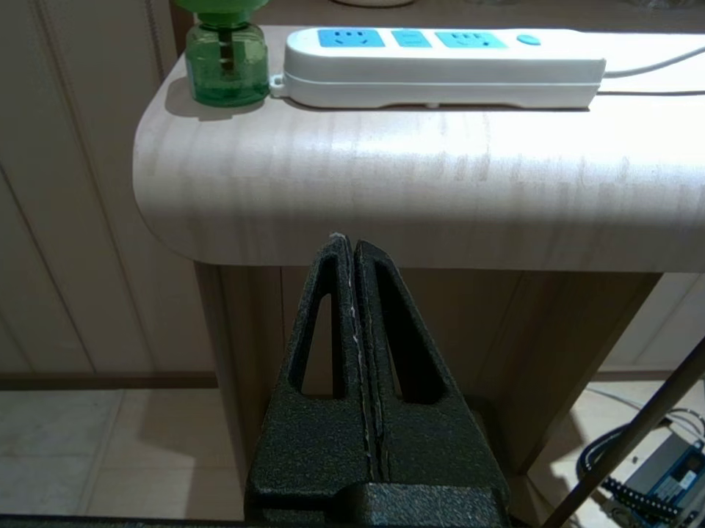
Depth estimate for the strip at column 442, row 65, please. Roughly is fine.
Answer: 25 centimeters.
Please tell me whether the bottle at column 226, row 65 or the point at column 449, row 295 is farther from the camera.
Answer: The point at column 449, row 295.
How far is the point at column 25, row 381 from where the picture was taken? Roughly is fine.
Answer: 97 centimeters.
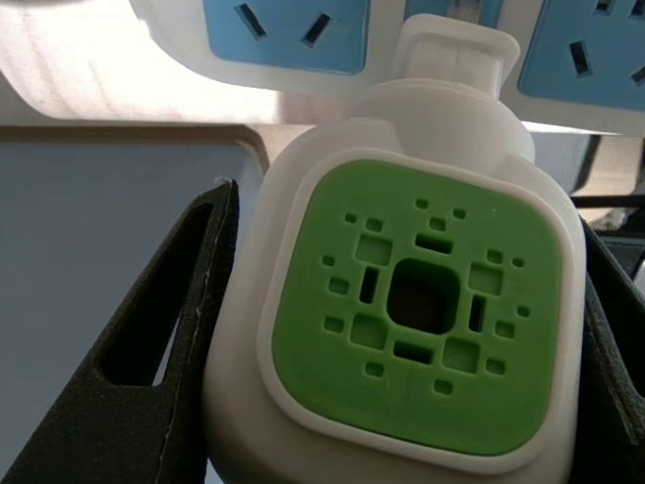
Depth estimate for the point at column 1, row 324, please. Roughly is fine.
Answer: 115 centimeters.
How far is the point at column 41, row 165 from where the picture was taken? Roughly is fine.
Answer: 142 centimeters.
